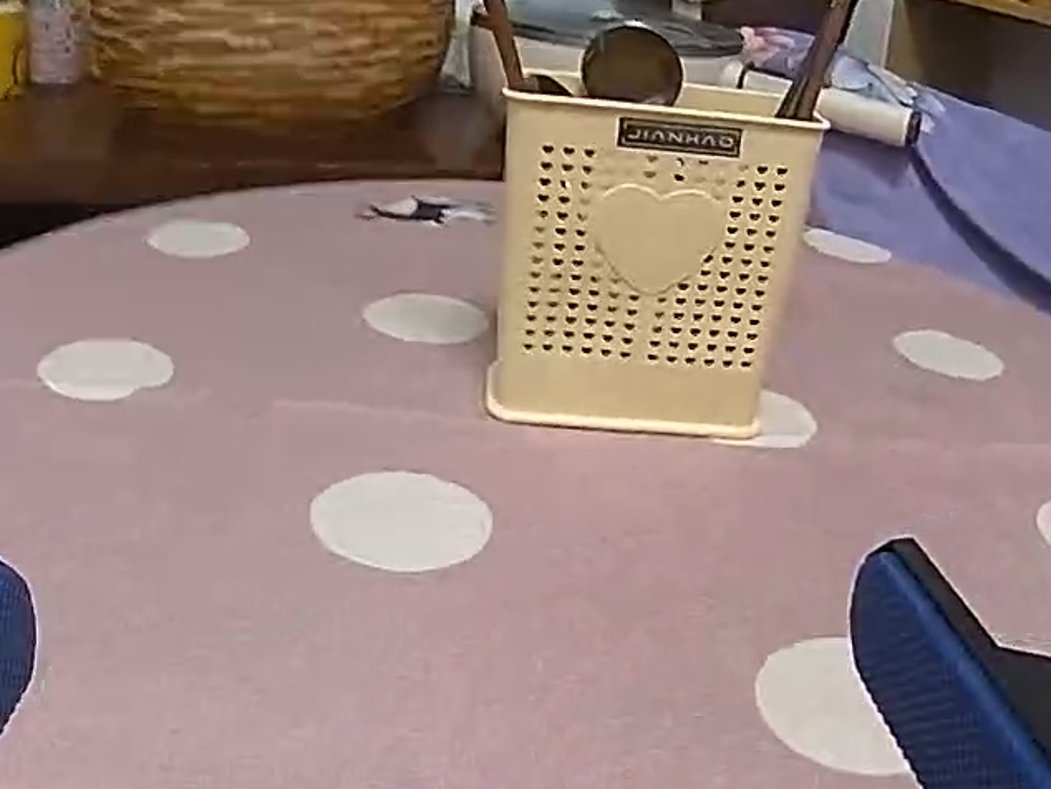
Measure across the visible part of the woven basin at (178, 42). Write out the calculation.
Real size ≈ 34.6 cm
Edges: (92, 47), (445, 47)
Size in the image = 445 - 92 = 353 px
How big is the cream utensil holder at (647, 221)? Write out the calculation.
Real size ≈ 13.0 cm
Edges: (504, 248), (792, 267)
Size in the image = sqrt((792 - 504)^2 + (267 - 248)^2) = 289 px
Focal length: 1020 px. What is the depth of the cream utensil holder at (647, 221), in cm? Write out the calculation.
Depth = focal length * real size / size in the image = 1020 * 13.0 / 289 = 45.9 cm
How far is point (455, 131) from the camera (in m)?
1.034
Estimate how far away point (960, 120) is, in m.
0.942
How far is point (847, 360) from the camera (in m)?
0.560
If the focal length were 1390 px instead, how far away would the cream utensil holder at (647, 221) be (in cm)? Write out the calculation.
Depth = focal length * real size / size in the image = 1390 * 13.0 / 289 = 62.5 cm
